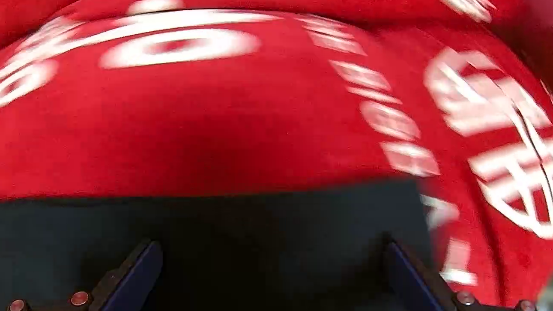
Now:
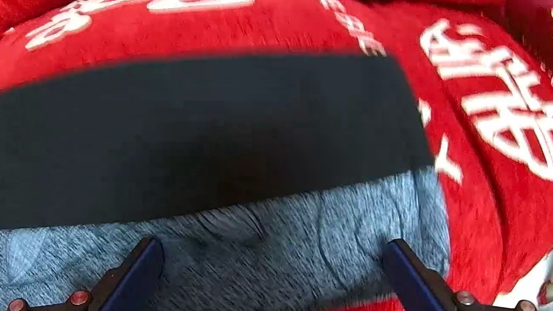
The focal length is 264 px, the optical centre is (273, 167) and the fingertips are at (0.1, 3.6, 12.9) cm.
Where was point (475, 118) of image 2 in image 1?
[485, 184]
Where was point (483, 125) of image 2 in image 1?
[493, 192]
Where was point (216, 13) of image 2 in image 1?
[203, 66]
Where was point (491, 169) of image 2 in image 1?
[496, 239]
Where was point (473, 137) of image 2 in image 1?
[481, 206]
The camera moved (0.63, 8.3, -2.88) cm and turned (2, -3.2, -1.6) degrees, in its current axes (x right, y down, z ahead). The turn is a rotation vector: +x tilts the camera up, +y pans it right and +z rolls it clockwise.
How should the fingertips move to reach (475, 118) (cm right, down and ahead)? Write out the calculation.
In image 1: (485, 184)
Lens distortion: too large to triangulate
Depth ≈ 21.2 cm
Right of the camera ≈ 21.1 cm
Down from the camera ≈ -5.1 cm
From the fingertips = (right, down, depth) − fingertips = (21.1, -5.1, 21.2) − (0.1, 3.6, 12.9) = (21.0, -8.7, 8.3) cm
Would closing now pinch that exact spot? no
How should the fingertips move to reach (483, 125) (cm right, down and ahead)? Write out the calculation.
In image 1: (493, 192)
Lens distortion: too large to triangulate
Depth ≈ 20.7 cm
Right of the camera ≈ 21.9 cm
Down from the camera ≈ -4.3 cm
From the fingertips = (right, down, depth) − fingertips = (21.9, -4.3, 20.7) − (0.1, 3.6, 12.9) = (21.8, -7.9, 7.8) cm
Would closing now pinch that exact spot? no
